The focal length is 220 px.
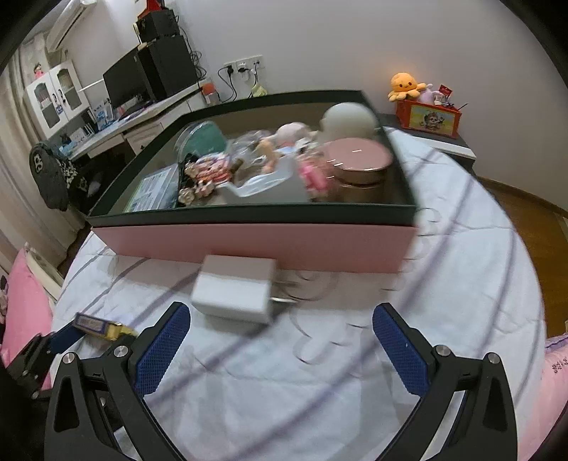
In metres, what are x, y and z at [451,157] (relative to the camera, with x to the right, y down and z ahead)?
(0.790, -0.394, 0.719)

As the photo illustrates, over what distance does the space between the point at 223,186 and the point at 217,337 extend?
0.311ft

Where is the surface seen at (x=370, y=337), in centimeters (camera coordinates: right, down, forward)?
(5.2, 5.4, 11.0)

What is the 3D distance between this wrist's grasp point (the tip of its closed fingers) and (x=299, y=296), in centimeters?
1.3

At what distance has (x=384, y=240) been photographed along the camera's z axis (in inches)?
4.25

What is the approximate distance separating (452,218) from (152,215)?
0.767ft

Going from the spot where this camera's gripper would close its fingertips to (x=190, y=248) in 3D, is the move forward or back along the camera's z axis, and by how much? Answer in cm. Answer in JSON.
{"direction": "forward", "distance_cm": 2.1}

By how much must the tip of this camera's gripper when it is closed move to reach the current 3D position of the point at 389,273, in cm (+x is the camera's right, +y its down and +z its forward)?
(7.1, -1.7, 0.2)

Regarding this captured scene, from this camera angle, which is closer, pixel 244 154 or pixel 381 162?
pixel 381 162

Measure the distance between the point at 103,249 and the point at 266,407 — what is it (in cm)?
25.0

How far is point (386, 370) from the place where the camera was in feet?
0.31

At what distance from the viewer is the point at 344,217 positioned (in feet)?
0.34

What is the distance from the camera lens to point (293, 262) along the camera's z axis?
0.456ft

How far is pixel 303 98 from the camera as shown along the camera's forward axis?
0.806 ft

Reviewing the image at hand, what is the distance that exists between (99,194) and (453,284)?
1.91m

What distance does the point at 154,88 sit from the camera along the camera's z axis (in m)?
0.80

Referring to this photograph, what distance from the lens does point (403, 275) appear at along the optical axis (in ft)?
0.42

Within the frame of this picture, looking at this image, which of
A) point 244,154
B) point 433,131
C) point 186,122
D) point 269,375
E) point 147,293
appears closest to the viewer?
point 269,375

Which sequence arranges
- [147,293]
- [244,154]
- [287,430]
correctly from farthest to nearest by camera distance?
[244,154] → [147,293] → [287,430]

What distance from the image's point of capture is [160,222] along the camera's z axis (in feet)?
0.43

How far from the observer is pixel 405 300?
0.12m

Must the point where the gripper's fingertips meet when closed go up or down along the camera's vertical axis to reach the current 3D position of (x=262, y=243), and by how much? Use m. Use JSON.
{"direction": "up", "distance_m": 0.036}

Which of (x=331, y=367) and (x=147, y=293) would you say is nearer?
(x=331, y=367)

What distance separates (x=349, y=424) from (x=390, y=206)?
4.50 inches

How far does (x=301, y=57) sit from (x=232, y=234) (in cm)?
121.6

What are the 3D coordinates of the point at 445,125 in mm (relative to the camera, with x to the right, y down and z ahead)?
(813, -577, 726)

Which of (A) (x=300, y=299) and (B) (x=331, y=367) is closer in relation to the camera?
(B) (x=331, y=367)
